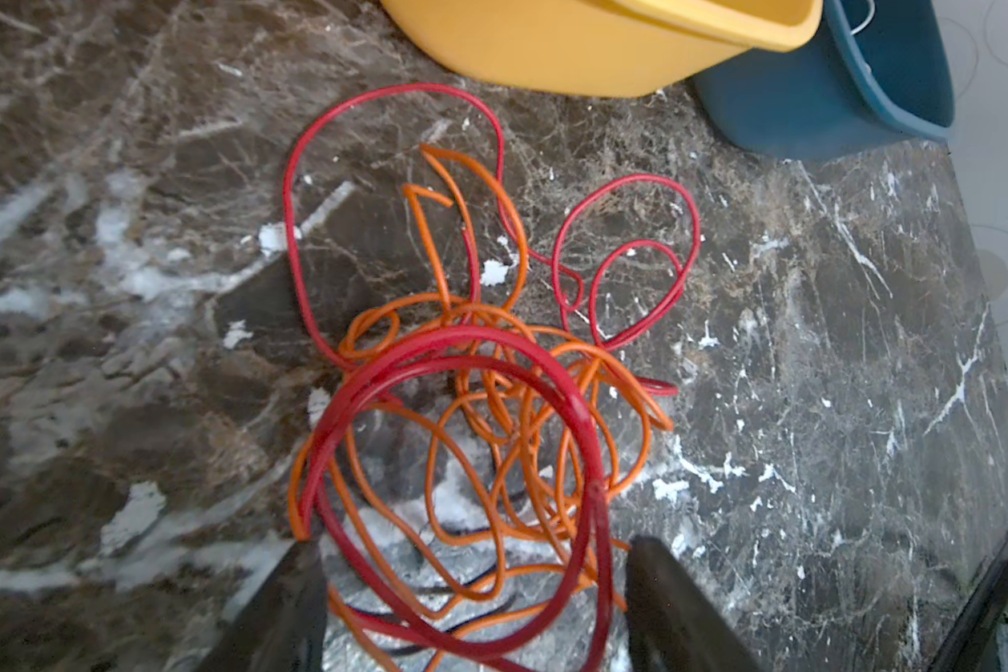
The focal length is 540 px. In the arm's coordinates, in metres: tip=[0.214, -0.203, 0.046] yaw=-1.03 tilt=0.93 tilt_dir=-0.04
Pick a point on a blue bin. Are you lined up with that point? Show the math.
Blue bin: at (836, 98)
Where the gripper would land if lowered vertically: (370, 543)
Gap right in the image ~ 0.163 m
Gap up in the image ~ 0.138 m
Image right, in the arm's axes = (cos(yaw), sin(yaw)) = (cos(-1.03), sin(-1.03)) = (0.515, -0.857)
Image up, in the arm's axes = (-sin(yaw), cos(yaw)) = (0.857, 0.515)
Move = gap right * image right + gap up * image up = 0.163 * (0.515, -0.857) + 0.138 * (0.857, 0.515) = (0.202, -0.069) m
Target = tip + move = (0.214, -0.203) + (0.202, -0.069) = (0.416, -0.272) m
Distance to move = sqrt(0.202**2 + (-0.069)**2) = 0.213 m
Lined up (within 0.02 m)? 0.213 >= 0.02, so no
